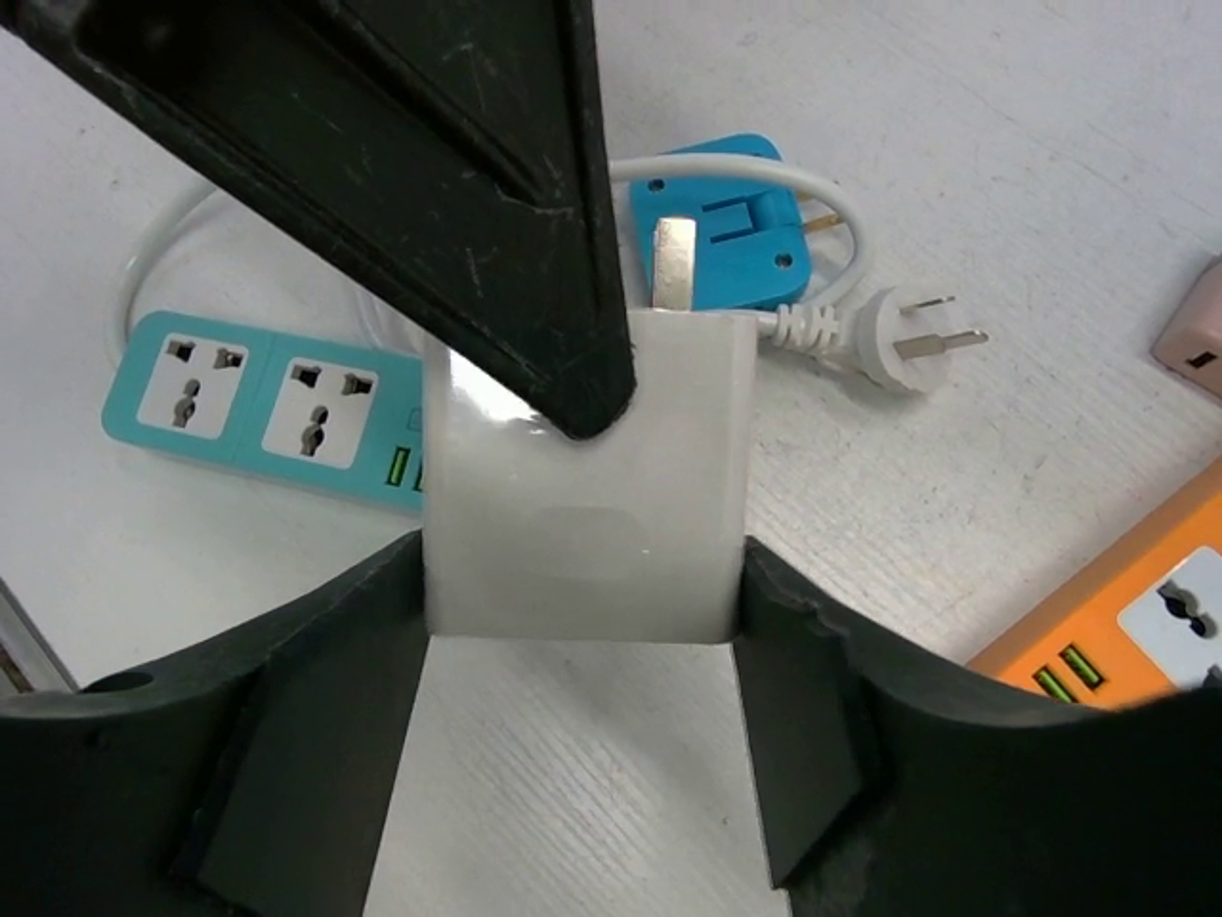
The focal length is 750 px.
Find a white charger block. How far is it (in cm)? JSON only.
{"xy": [608, 535], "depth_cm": 12.2}
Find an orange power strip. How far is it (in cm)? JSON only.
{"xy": [1127, 635], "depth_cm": 20.0}
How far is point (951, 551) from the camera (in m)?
0.241
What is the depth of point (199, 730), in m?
0.064
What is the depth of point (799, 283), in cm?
25.1
